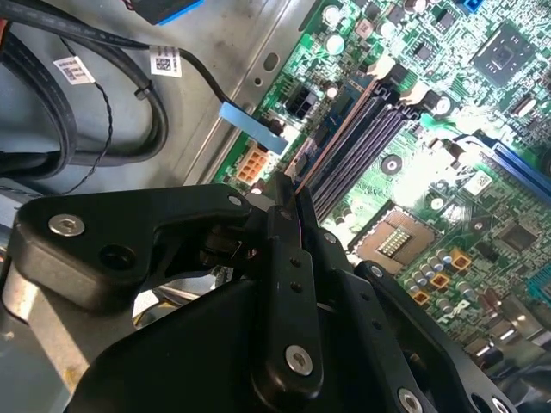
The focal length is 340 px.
pixel (65, 235) range from camera (centimetres) ... 7
depth at the ram at (337, 133) (centimetres) ... 17
depth at pixel (164, 50) (centimetres) ... 15
deeper of pixel (149, 217) and pixel (123, 69) ... pixel (123, 69)
pixel (154, 219) camera distance (centimetres) ... 8
